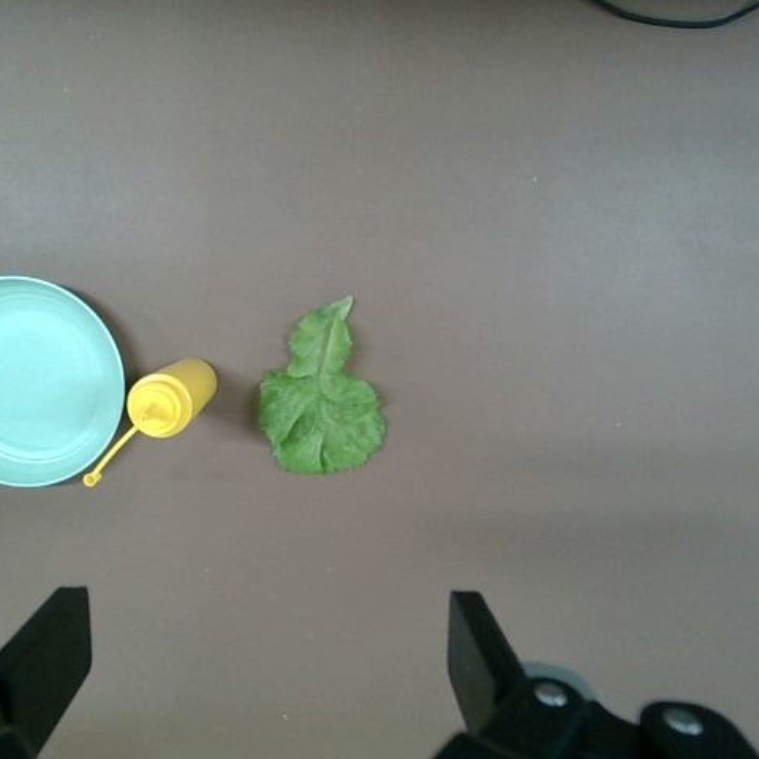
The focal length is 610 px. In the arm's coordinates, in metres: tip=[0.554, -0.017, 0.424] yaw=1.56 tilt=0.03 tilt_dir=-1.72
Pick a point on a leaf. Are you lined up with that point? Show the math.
Leaf: at (320, 418)
Spot straight below the gripper: (311, 396)
Gap right in the picture ~ 0.007 m
Gap up in the picture ~ -0.021 m
Picture right, in the arm's axes = (cos(yaw), sin(yaw)) = (cos(1.56), sin(1.56)) = (0.011, 1.000)
Picture up, in the arm's axes = (-sin(yaw), cos(yaw)) = (-1.000, 0.011)
Move = gap right * picture right + gap up * picture up = 0.007 * (0.011, 1.000) + (-0.021) * (-1.000, 0.011) = (0.021, 0.007) m
Goal = tip + move = (0.554, -0.017) + (0.021, 0.007) = (0.575, -0.010) m
Distance to move = sqrt(0.021**2 + 0.007**2) = 0.022 m
Lined up (within 0.02 m)? 0.022 >= 0.02, so no
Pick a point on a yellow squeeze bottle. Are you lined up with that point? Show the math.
Yellow squeeze bottle: at (169, 396)
Spot straight below the gripper: (311, 396)
Gap right in the picture ~ -0.097 m
Gap up in the picture ~ 0.020 m
Picture right, in the arm's axes = (cos(yaw), sin(yaw)) = (cos(1.56), sin(1.56)) = (0.011, 1.000)
Picture up, in the arm's axes = (-sin(yaw), cos(yaw)) = (-1.000, 0.011)
Move = gap right * picture right + gap up * picture up = -0.097 * (0.011, 1.000) + 0.020 * (-1.000, 0.011) = (-0.021, -0.097) m
Goal = tip + move = (0.554, -0.017) + (-0.021, -0.097) = (0.533, -0.114) m
Distance to move = sqrt((-0.021)**2 + (-0.097)**2) = 0.099 m
Lined up (within 0.02 m)? 0.099 >= 0.02, so no
